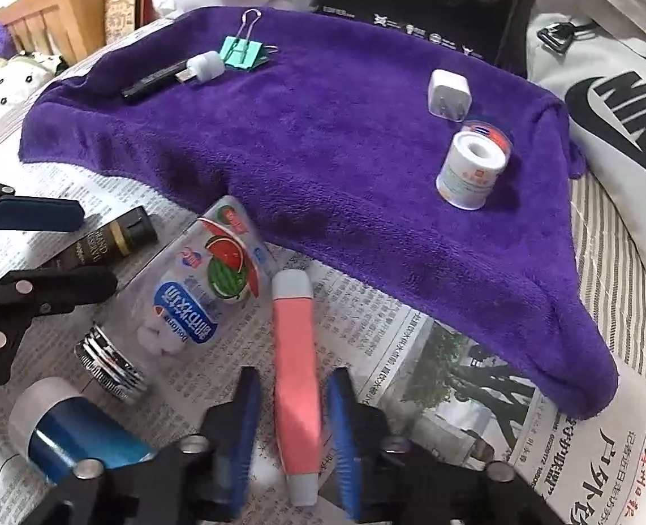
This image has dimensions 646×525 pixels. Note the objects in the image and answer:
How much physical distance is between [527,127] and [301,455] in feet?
0.79

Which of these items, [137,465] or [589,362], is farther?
[589,362]

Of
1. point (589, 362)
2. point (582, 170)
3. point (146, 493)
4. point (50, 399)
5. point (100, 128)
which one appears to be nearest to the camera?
point (146, 493)

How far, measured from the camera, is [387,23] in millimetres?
307

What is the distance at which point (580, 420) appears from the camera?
113 millimetres

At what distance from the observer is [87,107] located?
0.20 m

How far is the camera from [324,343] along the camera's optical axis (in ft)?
0.43

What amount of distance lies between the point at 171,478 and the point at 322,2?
1.441 ft

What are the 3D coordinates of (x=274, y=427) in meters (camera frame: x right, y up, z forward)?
(-0.017, -0.059, 0.113)

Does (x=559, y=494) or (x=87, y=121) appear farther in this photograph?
(x=87, y=121)

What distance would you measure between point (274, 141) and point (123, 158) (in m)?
0.09

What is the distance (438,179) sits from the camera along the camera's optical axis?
179 mm

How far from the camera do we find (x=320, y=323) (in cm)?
13.7

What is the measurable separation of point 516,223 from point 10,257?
11.39 inches

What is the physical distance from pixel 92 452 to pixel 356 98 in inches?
9.58

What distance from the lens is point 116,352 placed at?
96mm

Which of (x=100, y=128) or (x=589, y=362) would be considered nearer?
(x=589, y=362)

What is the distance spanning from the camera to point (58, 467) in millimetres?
66

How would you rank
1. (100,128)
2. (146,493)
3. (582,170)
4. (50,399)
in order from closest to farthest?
(146,493)
(50,399)
(100,128)
(582,170)

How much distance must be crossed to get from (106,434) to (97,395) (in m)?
0.04

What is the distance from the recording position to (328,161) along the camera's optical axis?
0.18 metres

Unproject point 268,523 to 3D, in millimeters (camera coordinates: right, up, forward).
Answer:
(-17, -88, 93)

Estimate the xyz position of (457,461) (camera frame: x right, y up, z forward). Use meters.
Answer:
(0.053, -0.073, 0.108)
